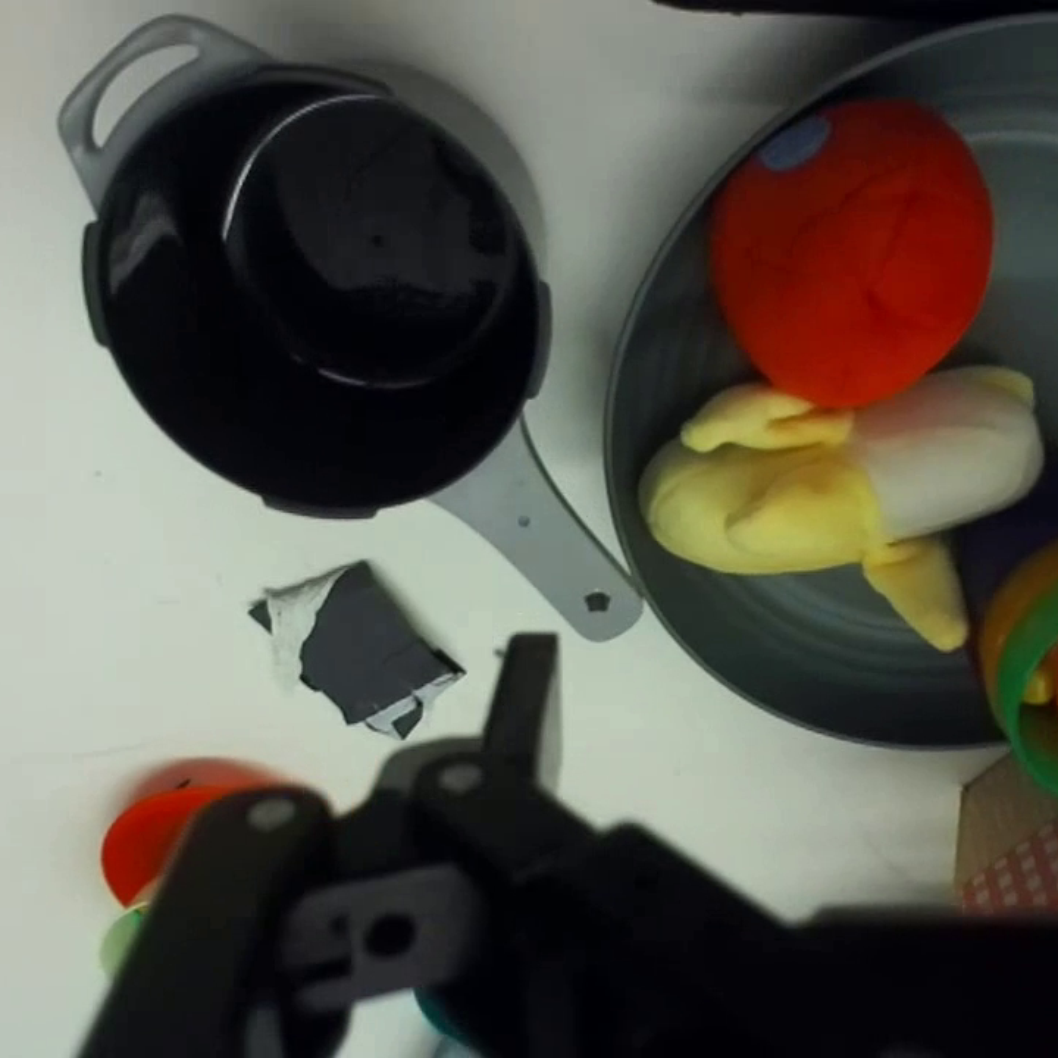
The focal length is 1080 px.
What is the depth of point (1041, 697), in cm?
31.2
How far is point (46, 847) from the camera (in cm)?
46.8
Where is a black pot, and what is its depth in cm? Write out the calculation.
Position in the image: (316, 296)
Endpoints: (288, 510), (458, 102)
Size in the image = √((458 - 288)² + (510 - 102)²) = 442 px
Real size ≈ 13.4 cm
Distance from the camera = focal length · real size / size in the image = 1080 · 13.4 / 442 = 32.7 cm
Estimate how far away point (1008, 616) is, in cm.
29.7
